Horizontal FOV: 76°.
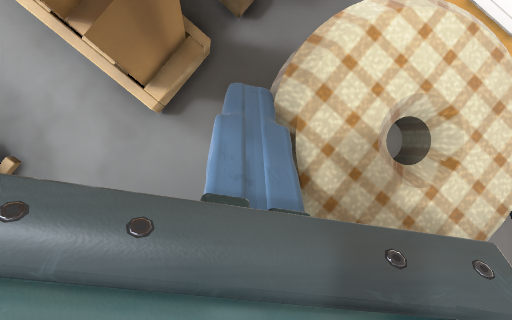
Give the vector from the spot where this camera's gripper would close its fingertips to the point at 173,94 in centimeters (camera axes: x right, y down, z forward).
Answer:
(-4.7, -1.5, 5.4)

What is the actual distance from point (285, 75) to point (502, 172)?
0.346ft

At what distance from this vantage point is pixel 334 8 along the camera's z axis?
22.3cm

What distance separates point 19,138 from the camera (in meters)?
0.198

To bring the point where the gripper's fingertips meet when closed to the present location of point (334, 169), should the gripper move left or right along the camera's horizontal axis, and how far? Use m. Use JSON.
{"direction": "right", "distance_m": 0.036}

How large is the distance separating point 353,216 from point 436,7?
3.67 inches

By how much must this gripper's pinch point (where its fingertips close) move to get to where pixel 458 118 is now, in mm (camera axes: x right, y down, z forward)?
(91, 8, -9)

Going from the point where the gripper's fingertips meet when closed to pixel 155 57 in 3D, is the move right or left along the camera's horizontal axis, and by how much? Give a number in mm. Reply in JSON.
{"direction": "left", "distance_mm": 45}

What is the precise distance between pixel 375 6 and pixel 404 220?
0.090 metres

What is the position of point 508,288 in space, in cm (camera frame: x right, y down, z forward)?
(5.2, 2.7, 6.8)

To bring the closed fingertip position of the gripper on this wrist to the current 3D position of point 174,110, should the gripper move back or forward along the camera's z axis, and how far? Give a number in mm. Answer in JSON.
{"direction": "forward", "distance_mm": 61}

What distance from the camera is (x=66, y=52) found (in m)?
0.199

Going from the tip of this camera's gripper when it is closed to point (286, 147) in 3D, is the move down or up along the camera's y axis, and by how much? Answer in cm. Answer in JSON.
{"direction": "down", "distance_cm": 2.1}

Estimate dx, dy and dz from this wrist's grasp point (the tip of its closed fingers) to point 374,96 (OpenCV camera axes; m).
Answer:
(0.053, -0.001, -0.016)

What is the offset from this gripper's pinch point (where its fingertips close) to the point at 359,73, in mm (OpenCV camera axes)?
(46, -10, -18)

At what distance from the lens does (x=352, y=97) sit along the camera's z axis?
133 mm

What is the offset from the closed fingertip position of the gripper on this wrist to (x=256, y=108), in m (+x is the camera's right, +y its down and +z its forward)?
(0.004, 0.005, -0.021)

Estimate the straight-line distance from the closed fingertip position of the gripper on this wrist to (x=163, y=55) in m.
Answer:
0.057

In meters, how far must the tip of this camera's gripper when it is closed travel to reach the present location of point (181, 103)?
0.076

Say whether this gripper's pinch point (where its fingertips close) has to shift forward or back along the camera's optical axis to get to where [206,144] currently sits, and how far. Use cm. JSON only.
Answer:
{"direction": "forward", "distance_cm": 6.6}
